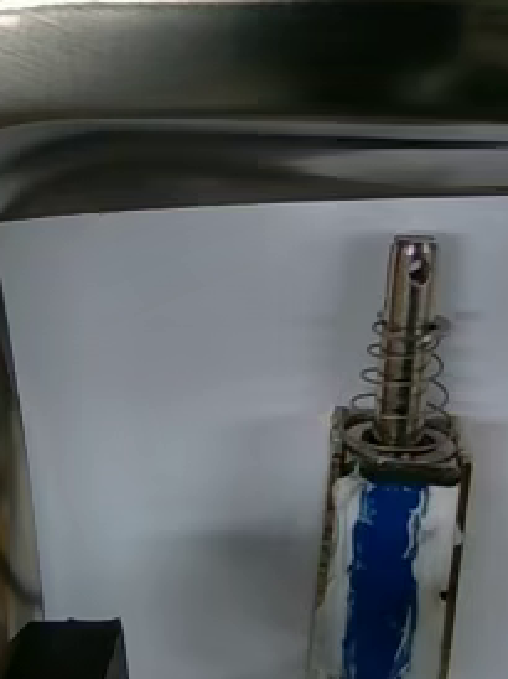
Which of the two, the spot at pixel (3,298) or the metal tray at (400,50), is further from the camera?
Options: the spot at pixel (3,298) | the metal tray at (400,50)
the spot at pixel (3,298)
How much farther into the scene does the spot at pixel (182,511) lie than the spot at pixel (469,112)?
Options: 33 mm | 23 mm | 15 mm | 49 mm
49 mm
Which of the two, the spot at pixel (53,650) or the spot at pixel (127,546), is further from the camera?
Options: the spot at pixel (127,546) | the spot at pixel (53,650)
the spot at pixel (127,546)
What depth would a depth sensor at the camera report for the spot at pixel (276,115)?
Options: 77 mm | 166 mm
77 mm
